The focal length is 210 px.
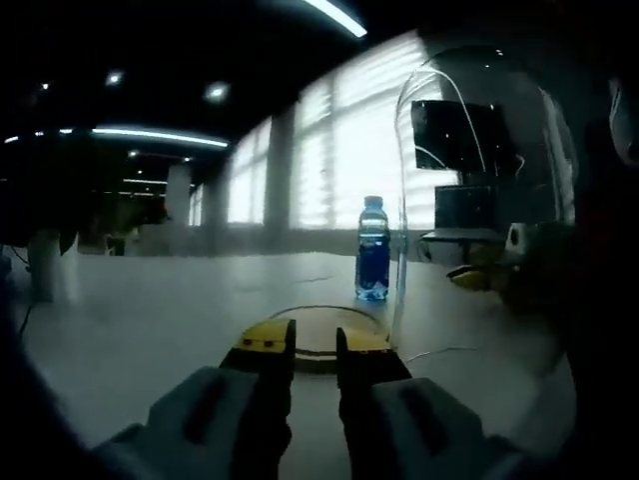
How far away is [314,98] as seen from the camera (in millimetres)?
2274

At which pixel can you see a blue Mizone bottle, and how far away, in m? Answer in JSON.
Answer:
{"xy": [372, 251], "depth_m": 0.406}

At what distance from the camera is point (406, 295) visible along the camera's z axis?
0.441 m

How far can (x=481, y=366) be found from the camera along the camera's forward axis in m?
0.140

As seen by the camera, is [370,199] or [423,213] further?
[423,213]

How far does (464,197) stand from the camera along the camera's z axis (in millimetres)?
885

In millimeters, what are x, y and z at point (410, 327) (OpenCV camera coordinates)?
(127, 141, 273)

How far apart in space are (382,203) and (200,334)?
0.403 metres

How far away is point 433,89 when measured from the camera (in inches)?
46.44

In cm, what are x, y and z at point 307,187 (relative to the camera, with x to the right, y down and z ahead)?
(-20.0, -48.5, 225.8)

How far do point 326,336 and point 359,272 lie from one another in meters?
0.210

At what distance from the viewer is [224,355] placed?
0.610ft

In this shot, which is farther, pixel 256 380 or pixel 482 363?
pixel 482 363

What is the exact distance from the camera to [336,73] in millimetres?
1987

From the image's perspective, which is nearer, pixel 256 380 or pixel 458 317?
pixel 256 380

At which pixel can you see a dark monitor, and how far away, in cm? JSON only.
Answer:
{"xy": [459, 135], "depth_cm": 82.6}

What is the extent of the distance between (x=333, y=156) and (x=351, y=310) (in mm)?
1883

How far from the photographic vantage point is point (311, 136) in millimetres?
2269

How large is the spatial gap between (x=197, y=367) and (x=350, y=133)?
6.656ft

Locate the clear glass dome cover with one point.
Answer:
[479,200]
